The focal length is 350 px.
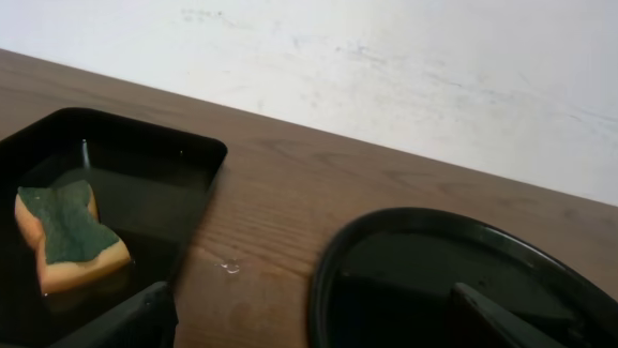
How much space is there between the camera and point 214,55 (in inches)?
21.17

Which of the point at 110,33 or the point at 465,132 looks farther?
the point at 465,132

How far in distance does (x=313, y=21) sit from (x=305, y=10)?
1.9 cm

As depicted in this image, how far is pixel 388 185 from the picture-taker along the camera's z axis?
19.88 inches

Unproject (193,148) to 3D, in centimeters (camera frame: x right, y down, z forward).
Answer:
(-13.2, -2.9, 39.9)

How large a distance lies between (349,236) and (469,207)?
251 millimetres

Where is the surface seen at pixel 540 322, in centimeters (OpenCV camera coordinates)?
(23.1, 14.9, 34.0)

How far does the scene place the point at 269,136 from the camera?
53.9 cm

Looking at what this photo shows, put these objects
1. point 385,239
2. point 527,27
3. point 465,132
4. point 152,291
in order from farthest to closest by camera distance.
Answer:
point 465,132 > point 527,27 > point 385,239 > point 152,291

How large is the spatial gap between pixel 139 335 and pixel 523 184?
0.717m

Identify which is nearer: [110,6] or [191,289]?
[191,289]

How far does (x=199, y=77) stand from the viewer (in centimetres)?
55.8

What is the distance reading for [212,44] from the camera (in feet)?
1.739

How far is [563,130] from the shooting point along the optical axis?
0.619m

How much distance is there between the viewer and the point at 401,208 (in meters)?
0.422

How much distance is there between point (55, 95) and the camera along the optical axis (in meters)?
0.474

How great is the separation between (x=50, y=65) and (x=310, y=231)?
1.651ft

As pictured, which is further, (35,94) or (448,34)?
(448,34)

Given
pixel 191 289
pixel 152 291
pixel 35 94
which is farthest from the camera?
pixel 35 94

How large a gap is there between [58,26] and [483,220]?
69.2cm

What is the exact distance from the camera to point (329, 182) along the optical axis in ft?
1.547

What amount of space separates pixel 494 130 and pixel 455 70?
0.142 meters

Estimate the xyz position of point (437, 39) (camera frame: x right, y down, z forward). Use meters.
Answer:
(0.195, -0.205, 0.528)
